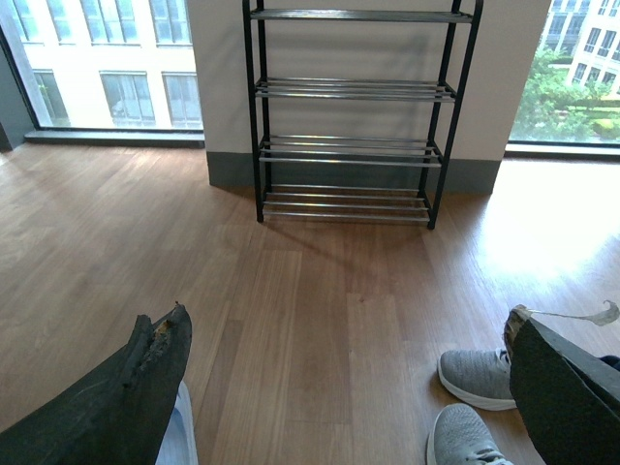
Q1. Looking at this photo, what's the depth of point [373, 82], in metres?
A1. Approx. 1.078 m.

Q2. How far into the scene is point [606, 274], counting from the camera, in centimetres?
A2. Approx. 88.1 cm.

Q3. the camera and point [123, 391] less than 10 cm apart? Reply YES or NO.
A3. YES.

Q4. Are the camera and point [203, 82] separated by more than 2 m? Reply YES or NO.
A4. NO.

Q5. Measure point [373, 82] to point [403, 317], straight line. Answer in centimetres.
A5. Approx. 66.7 cm.

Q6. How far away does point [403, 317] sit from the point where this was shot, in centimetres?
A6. Approx. 77.4 cm.

